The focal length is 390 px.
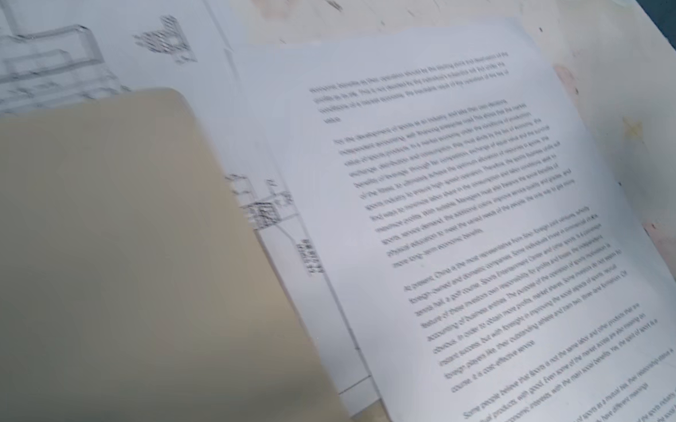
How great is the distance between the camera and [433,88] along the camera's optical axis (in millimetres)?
250

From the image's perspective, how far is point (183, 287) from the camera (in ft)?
0.559

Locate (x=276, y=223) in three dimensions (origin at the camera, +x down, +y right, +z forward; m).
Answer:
(0.007, -0.028, 0.191)

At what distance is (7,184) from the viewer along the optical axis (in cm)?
17.9

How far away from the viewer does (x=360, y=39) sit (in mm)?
256

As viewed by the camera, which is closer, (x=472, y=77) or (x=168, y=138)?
(x=168, y=138)

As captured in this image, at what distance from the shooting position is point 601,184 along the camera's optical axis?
243 mm

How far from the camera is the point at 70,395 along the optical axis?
0.477 ft

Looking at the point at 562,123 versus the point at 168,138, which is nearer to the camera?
the point at 168,138

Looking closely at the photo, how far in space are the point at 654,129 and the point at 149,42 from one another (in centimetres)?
33.9

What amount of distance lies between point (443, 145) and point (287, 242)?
0.357ft

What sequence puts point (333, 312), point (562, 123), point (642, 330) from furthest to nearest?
point (562, 123)
point (642, 330)
point (333, 312)

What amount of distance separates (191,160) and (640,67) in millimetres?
346

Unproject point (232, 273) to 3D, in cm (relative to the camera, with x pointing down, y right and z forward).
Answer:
(2.7, -4.5, 17.7)

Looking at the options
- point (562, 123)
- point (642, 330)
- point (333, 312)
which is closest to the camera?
point (333, 312)

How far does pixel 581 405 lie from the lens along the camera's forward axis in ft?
0.563

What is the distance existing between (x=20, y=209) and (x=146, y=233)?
1.72 inches

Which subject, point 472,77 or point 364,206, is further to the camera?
point 472,77

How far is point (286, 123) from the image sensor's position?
8.59 inches

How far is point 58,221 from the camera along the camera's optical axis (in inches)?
6.90

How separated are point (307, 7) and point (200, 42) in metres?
0.067

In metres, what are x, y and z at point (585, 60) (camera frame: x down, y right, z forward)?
(-0.107, 0.192, 0.295)

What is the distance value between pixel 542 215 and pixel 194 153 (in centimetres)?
19.3
